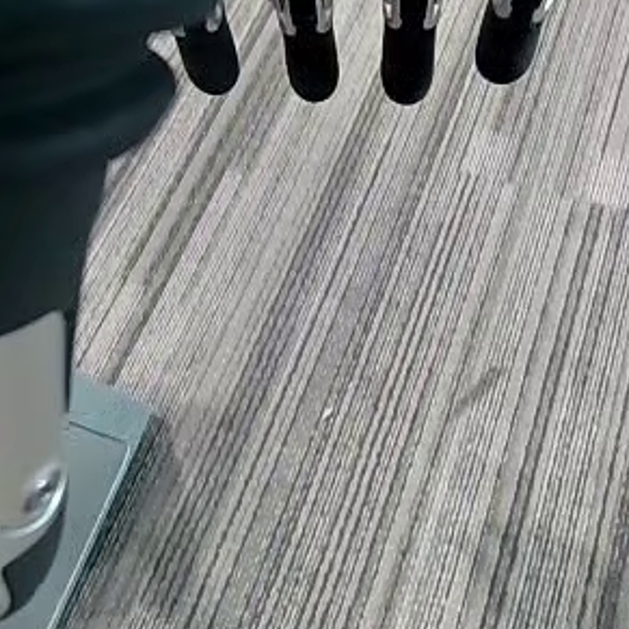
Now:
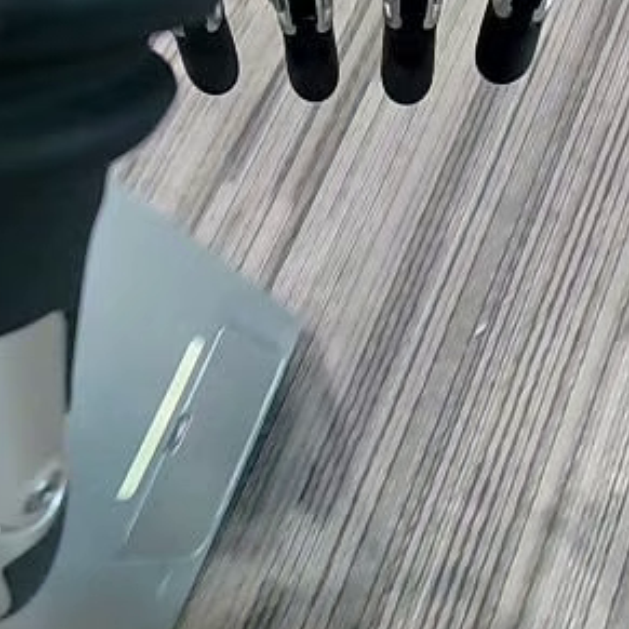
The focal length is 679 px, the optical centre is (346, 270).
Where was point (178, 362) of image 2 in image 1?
hidden
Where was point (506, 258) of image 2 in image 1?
[352, 344]
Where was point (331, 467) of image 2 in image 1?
[177, 560]
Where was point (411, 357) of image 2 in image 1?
[261, 443]
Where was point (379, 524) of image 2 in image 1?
[225, 614]
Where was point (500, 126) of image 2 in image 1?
[347, 219]
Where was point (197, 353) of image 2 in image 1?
hidden
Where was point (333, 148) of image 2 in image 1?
[187, 233]
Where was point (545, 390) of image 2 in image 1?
[385, 471]
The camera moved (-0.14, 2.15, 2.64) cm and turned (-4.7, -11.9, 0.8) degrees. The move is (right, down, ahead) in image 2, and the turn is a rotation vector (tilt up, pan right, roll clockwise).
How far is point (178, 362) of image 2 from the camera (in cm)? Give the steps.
Match in image 1: hidden, so can't triangulate
Depth ≈ 35.6 cm
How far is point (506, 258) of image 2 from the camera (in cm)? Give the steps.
Match in image 1: (352, 344)
Lens distortion: small
With the camera's turn undone = (352, 344) rotated by (4.7, 11.9, -0.8) degrees = (496, 288)
Disparity in y = 288 − 258 = 30 px
Pixels from centre = 288 − 270 = 18 px
Depth = (focal length × move down − pixels from centre × move ahead) ÷ disparity = (679 × 2.15 − 18 × 2.64) ÷ 30 = (1459.85 − 47.52) ÷ 30 = 1412.33 ÷ 30 = 47.1 cm
